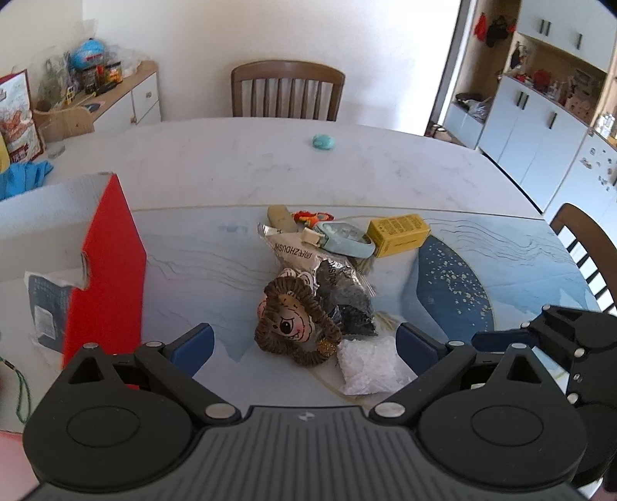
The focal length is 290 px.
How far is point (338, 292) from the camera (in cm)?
24.1
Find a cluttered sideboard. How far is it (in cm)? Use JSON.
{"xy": [92, 96], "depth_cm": 62.5}
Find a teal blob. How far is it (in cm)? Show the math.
Position in the image: (322, 142)
Endpoints: (311, 140), (335, 143)
Size in pixels = √((335 - 311)² + (143 - 140)²) = 24 px
Physical size ≈ 4.1 cm
Distance from the camera = focal length × physical size / size in pixels = 290 × 4.1 / 24 = 49.5 cm
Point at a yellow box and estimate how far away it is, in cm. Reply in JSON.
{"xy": [397, 233], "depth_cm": 30.3}
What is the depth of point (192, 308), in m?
0.248
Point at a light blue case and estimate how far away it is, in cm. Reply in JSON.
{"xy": [343, 239], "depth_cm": 27.0}
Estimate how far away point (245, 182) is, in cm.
38.7
